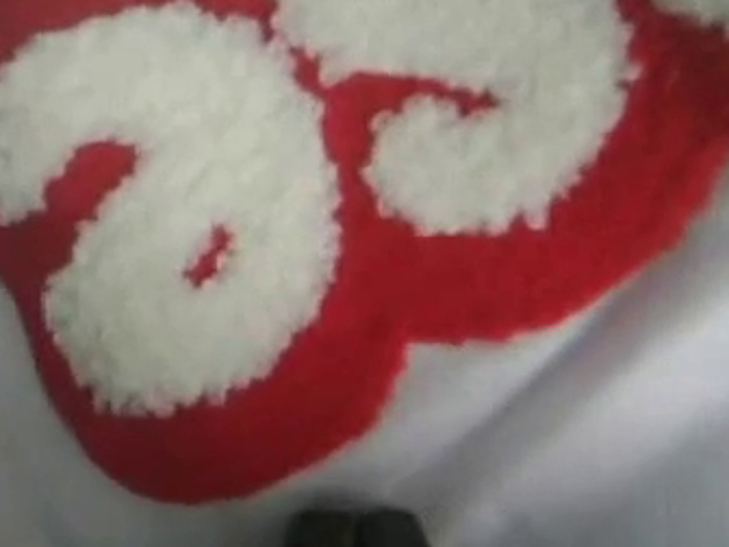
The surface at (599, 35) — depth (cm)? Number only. 11.5
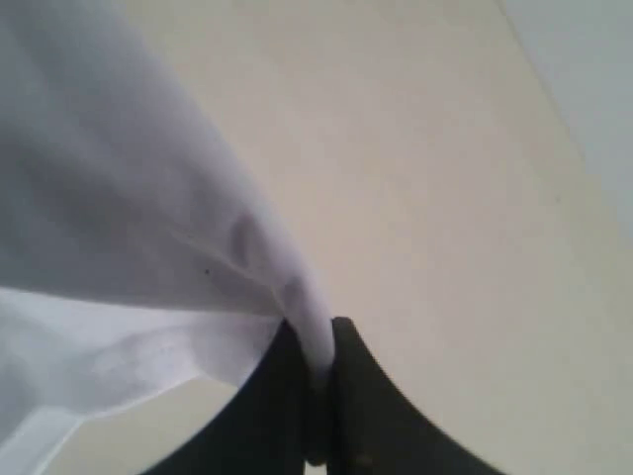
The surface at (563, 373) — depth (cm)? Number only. 29.8
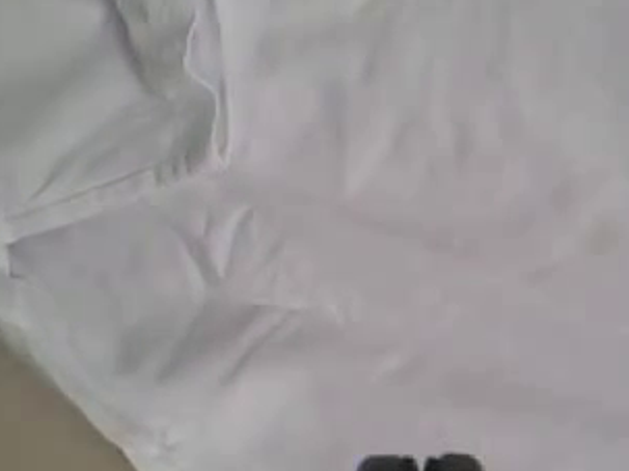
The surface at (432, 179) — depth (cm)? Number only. 32.4
